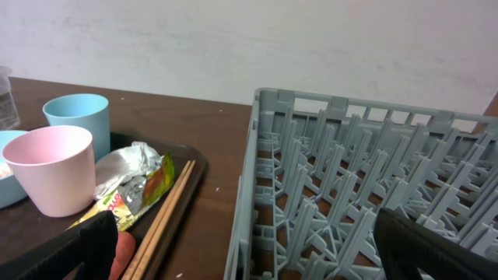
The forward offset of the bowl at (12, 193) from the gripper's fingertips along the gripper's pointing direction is 149mm.
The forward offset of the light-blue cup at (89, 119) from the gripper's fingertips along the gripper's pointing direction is 232mm.
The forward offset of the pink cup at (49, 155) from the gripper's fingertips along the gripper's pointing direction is 181mm.
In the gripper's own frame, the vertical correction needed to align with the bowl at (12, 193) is 96mm down.
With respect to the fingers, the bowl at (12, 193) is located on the left.
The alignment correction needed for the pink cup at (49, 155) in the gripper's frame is 229mm to the left and 66mm down.
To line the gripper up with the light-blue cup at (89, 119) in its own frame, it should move 205mm to the left and 40mm down.
